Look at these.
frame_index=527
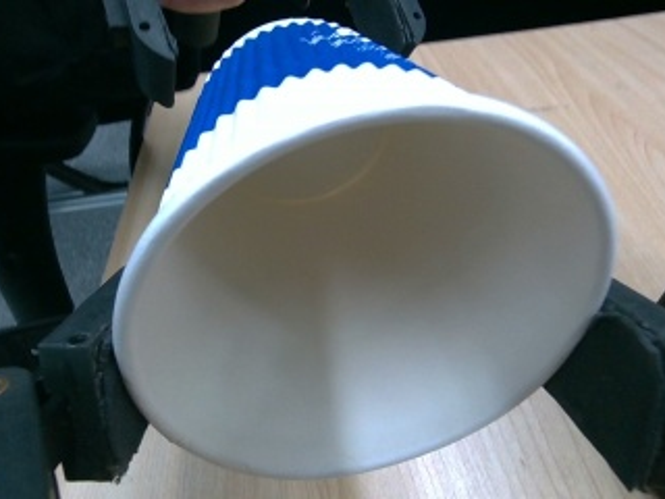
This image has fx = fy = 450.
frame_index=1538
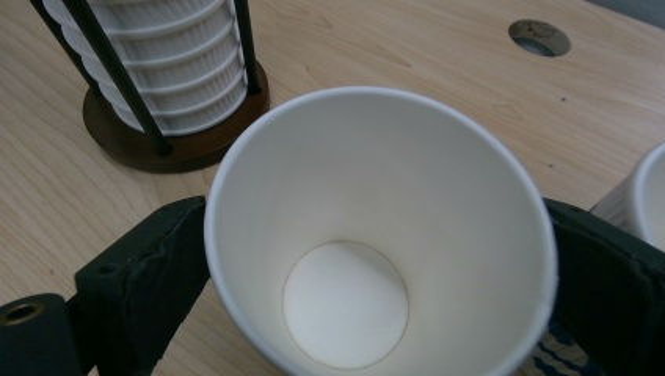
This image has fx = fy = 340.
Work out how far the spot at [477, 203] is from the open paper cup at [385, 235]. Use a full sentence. The estimated distance from the open paper cup at [385, 235] to the spot at [477, 203] is 4.5 centimetres.
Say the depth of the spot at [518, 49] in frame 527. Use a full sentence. The image puts the spot at [518, 49] in frame 527 at a depth of 44.0 centimetres.
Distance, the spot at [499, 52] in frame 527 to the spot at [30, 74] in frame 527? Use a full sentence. The 3D distance between the spot at [499, 52] in frame 527 and the spot at [30, 74] in frame 527 comes to 39.4 centimetres.
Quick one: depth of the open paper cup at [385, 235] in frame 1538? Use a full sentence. The camera sees the open paper cup at [385, 235] in frame 1538 at a depth of 12.6 centimetres.
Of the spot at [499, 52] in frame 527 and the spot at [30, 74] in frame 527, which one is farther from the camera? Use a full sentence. Of the two, the spot at [30, 74] in frame 527 and the spot at [499, 52] in frame 527, the farther is the spot at [499, 52] in frame 527.
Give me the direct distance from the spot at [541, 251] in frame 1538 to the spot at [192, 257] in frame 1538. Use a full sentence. The real-world distance between the spot at [541, 251] in frame 1538 and the spot at [192, 257] in frame 1538 is approximately 7.5 centimetres.
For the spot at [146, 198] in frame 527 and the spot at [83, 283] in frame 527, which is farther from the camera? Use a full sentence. For the spot at [146, 198] in frame 527 versus the spot at [83, 283] in frame 527, the deeper object is the spot at [83, 283] in frame 527.
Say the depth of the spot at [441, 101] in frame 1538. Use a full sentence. The distance from the camera to the spot at [441, 101] in frame 1538 is 23.0 centimetres.
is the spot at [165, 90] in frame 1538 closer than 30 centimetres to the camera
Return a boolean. true
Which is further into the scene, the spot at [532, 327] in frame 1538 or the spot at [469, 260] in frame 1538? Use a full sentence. When the spot at [532, 327] in frame 1538 and the spot at [469, 260] in frame 1538 are compared by camera distance, the farther is the spot at [469, 260] in frame 1538.
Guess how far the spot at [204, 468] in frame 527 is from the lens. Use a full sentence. The spot at [204, 468] in frame 527 lies at roughly 17.8 centimetres from the camera.
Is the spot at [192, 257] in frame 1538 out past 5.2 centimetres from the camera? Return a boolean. true
